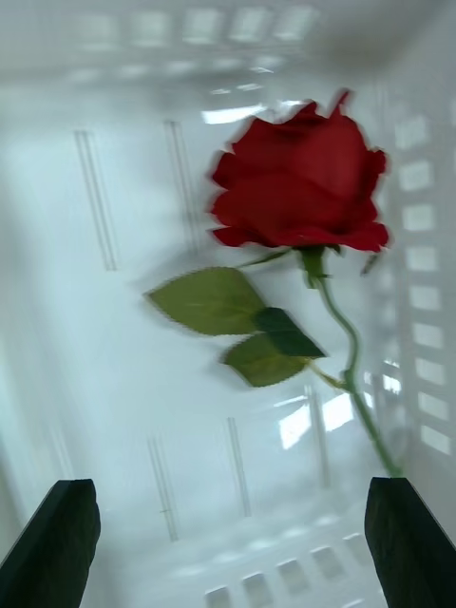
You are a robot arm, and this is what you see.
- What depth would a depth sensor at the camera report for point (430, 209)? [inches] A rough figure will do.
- about 8 inches
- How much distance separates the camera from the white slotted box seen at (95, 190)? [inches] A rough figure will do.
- about 8 inches
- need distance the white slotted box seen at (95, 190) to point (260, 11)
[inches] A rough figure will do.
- about 5 inches
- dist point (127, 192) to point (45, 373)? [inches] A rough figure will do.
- about 4 inches
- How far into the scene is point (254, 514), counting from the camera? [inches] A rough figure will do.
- about 10 inches
